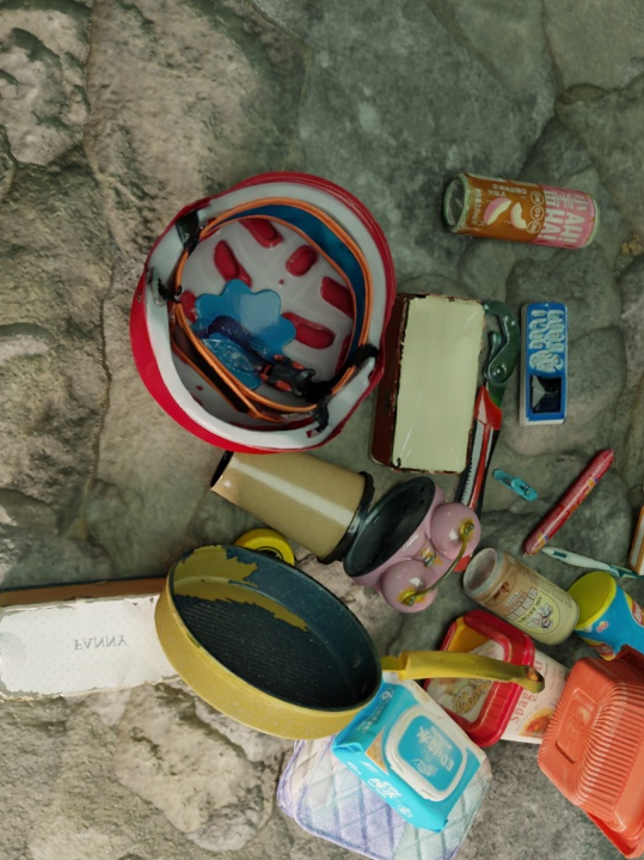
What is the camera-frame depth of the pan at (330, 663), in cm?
93.9
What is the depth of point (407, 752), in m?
0.969
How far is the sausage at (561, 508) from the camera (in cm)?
115.1
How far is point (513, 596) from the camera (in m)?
1.086
